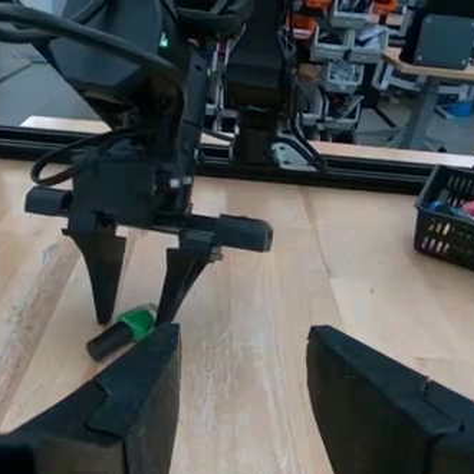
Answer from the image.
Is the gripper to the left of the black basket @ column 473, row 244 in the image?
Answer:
Yep
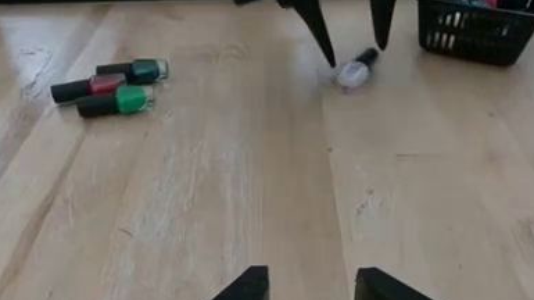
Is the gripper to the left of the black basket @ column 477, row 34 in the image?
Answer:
Yep
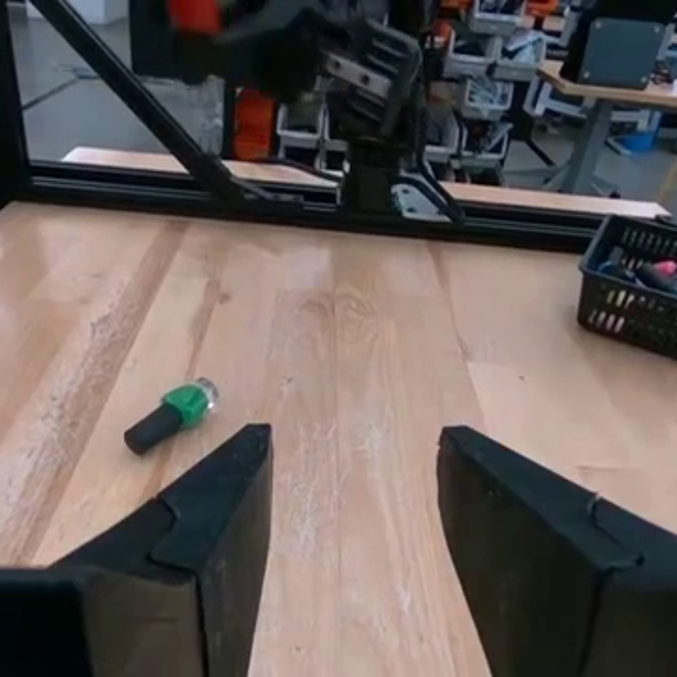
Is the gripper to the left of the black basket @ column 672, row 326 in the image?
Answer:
Yep
